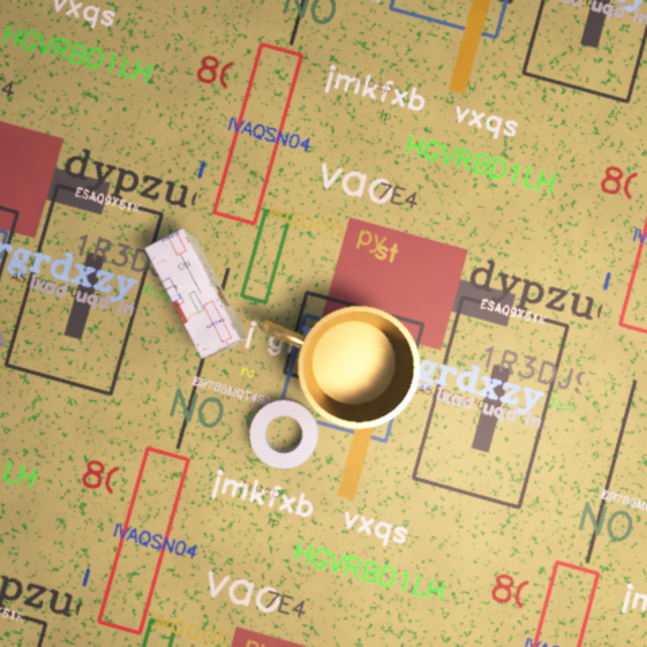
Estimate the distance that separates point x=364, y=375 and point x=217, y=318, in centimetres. 13.9 centimeters.
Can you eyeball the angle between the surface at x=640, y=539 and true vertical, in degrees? 90 deg.
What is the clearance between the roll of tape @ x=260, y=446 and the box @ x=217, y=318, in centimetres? 5.8 centimeters.
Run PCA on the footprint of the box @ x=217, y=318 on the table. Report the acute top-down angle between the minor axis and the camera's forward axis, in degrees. 62 deg.
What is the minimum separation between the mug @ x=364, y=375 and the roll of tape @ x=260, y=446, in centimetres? 1.4 centimeters.
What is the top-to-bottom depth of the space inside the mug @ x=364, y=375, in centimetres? 7.6 centimeters.
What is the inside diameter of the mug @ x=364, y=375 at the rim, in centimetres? 8.4 centimeters.
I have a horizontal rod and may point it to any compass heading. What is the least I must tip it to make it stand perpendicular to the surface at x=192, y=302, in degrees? 90 deg.
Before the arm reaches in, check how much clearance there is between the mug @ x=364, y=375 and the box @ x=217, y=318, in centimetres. 1.7 centimeters.
